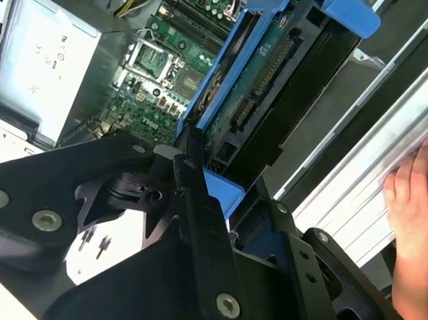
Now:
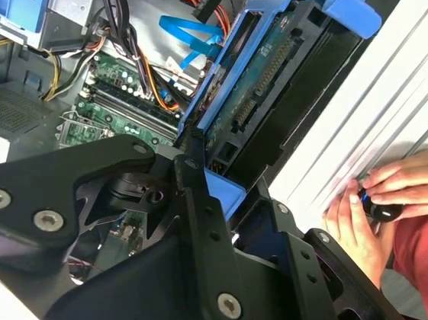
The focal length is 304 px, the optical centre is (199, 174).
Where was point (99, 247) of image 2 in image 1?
hidden
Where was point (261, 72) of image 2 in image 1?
moved
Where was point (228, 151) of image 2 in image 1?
moved
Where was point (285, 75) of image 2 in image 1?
moved
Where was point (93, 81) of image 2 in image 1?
out of view
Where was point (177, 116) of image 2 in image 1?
hidden
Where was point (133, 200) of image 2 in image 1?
on the gripper
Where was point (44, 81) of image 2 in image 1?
out of view
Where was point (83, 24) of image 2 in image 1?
out of view
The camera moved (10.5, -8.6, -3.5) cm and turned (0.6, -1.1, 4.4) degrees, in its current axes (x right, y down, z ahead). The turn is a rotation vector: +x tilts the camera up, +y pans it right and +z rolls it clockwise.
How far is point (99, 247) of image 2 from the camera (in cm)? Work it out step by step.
Same point in image 1: hidden, so can't triangulate
Depth ≈ 44.3 cm
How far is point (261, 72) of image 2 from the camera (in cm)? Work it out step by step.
Same point in image 1: it moved, so can't triangulate
Depth ≈ 11.6 cm
